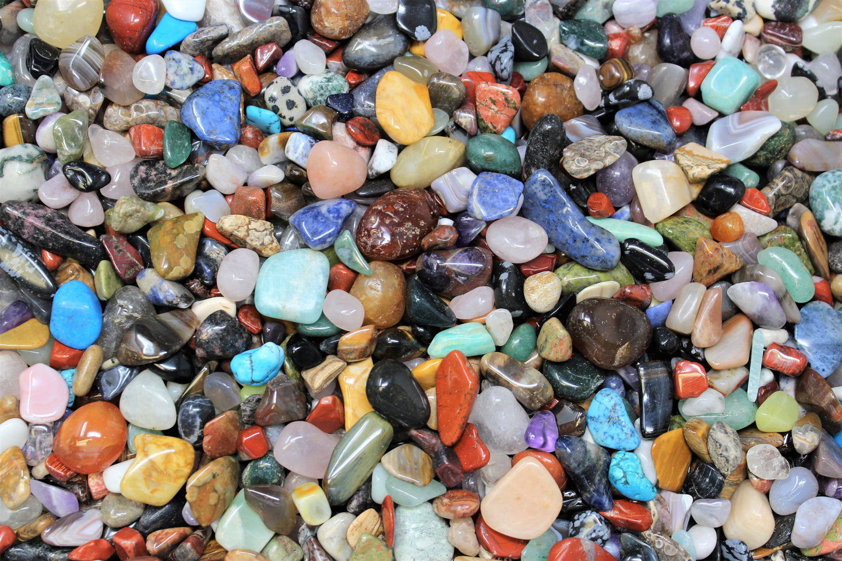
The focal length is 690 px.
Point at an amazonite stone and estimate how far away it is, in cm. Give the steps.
Position in the image: (292, 285)
Endpoints: (264, 315), (323, 254)
Size in pixels = √((323 − 264)² + (315 − 254)²) = 85 px
Real size ≈ 2.4 cm
Depth = focal length × real size / size in pixels = 690 × 2.4 / 85 = 19.5 cm
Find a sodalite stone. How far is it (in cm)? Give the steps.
Position in the image: (569, 223)
Endpoints: (526, 182), (613, 268)
Size in pixels = √((613 − 526)² + (268 − 182)²) = 122 px
Real size ≈ 3.6 cm
Depth = focal length × real size / size in pixels = 690 × 3.6 / 122 = 20.4 cm
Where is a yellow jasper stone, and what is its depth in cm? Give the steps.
Position in the image: (403, 108)
Endpoints: (387, 71), (418, 141)
Size in pixels = √((418 − 387)² + (141 − 71)²) = 77 px
Real size ≈ 2.3 cm
Depth = focal length × real size / size in pixels = 690 × 2.3 / 77 = 20.6 cm
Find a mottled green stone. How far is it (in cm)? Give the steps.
Position in the image: (590, 276)
Endpoints: (558, 277), (632, 276)
Size in pixels = √((632 − 558)² + (277 − 276)²) = 74 px
Real size ≈ 2.2 cm
Depth = focal length × real size / size in pixels = 690 × 2.2 / 74 = 20.5 cm
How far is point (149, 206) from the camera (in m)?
0.20
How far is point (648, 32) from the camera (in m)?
0.23
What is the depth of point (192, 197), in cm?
20.7
